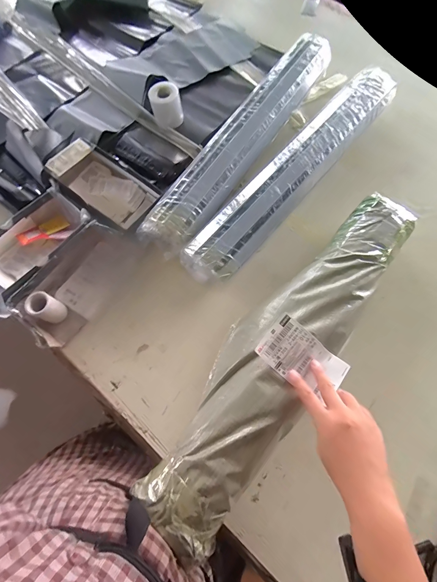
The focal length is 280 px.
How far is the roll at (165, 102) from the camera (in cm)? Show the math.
Opposite edges: (161, 81), (172, 129)
True size ≈ 11.0 cm
Size in the image = √((172 − 161)² + (129 − 81)²) = 49 px
Depth = focal length × true size / size in the image = 280 × 11.0 / 49 = 62.9 cm
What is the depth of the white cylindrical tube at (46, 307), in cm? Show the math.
Opposite edges: (26, 298), (65, 318)
True size ≈ 7.8 cm
Size in the image = √((65 − 26)² + (318 − 298)²) = 44 px
Depth = focal length × true size / size in the image = 280 × 7.8 / 44 = 49.6 cm
